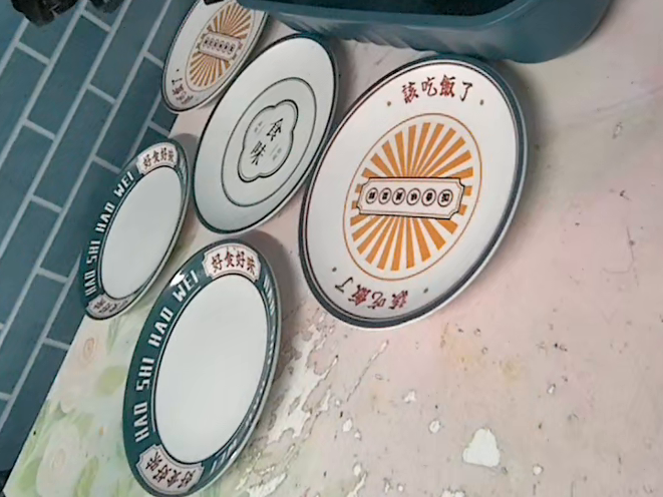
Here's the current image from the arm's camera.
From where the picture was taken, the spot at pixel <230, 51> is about 693 mm away.
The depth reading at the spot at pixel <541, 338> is 364 mm.
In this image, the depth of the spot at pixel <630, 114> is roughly 366 mm.
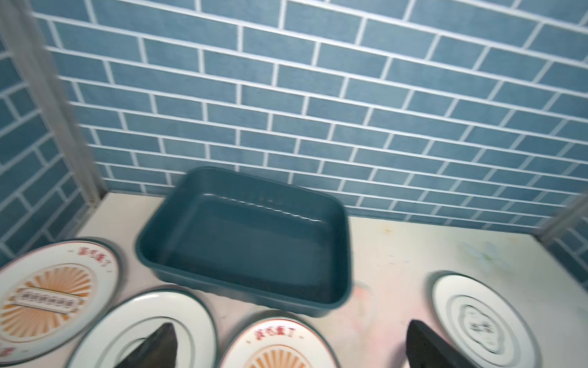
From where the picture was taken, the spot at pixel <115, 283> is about 363 mm away.
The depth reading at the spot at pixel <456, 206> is 629 mm.
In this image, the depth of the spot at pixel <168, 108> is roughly 440 mm.
